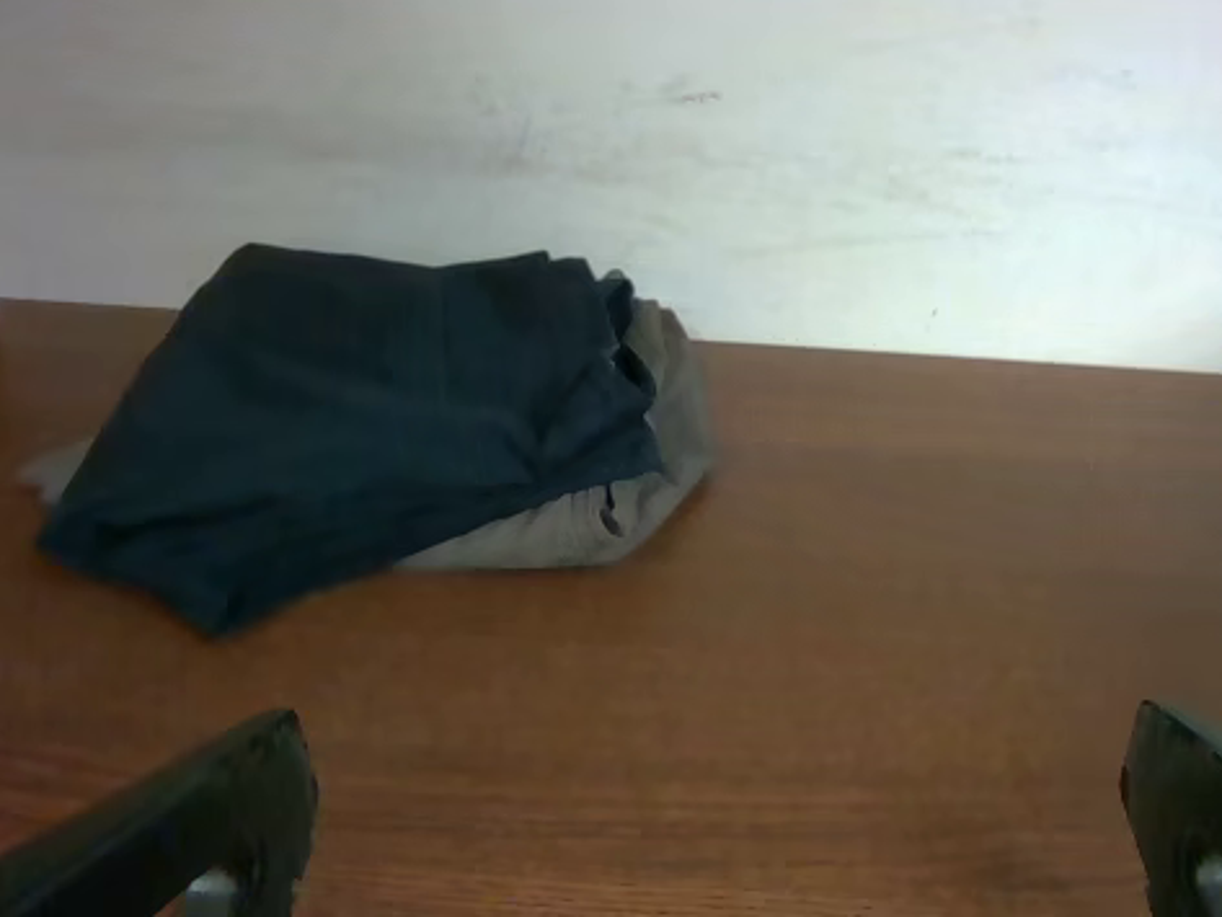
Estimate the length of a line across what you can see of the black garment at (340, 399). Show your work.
Real size ≈ 30.5 cm
Edges: (58, 505), (629, 291)
Apparent size = √((629 − 58)² + (505 − 291)²) = 610 px
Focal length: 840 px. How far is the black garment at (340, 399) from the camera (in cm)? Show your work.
Depth = focal length × real size ÷ apparent size = 840 × 30.5 ÷ 610 = 42.0 cm
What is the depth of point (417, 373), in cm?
41.7
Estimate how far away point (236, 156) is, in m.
0.576
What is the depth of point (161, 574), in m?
0.342
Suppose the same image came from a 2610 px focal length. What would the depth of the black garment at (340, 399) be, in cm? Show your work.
Depth = focal length × real size ÷ apparent size = 2610 × 30.5 ÷ 610 = 130.5 cm
